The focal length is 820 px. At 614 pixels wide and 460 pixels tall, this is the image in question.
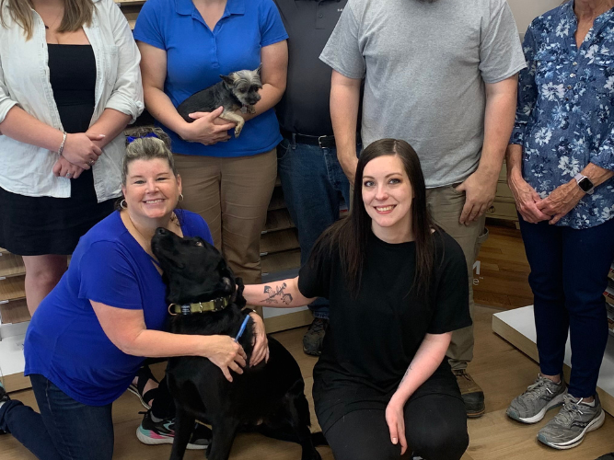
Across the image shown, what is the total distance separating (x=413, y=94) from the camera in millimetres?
2490

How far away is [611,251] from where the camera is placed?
251 centimetres

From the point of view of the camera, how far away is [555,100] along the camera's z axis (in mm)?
2454

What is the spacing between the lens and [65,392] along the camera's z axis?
7.80ft

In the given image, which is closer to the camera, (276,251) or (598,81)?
(598,81)

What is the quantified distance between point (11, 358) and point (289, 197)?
49.6 inches

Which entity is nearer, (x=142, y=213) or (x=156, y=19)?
(x=142, y=213)

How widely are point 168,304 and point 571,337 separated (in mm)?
1281

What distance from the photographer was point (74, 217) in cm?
267

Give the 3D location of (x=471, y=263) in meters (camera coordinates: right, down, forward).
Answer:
(0.55, 0.11, 2.77)

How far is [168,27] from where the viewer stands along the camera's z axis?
267 cm

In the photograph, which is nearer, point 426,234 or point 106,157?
point 426,234

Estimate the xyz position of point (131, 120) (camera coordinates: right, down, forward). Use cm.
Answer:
(-57, -35, 263)

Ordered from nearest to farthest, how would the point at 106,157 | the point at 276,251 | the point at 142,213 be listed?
1. the point at 142,213
2. the point at 106,157
3. the point at 276,251

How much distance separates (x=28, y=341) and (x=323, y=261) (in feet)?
3.02

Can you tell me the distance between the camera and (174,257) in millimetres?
2152

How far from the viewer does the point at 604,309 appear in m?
2.60

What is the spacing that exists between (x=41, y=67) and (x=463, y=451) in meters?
1.67

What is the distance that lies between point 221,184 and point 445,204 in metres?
0.79

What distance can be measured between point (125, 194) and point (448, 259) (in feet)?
2.97

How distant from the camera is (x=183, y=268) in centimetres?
218

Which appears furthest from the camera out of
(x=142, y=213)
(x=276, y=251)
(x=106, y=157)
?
(x=276, y=251)

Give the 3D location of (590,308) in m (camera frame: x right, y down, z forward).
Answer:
(0.88, 0.25, 2.58)
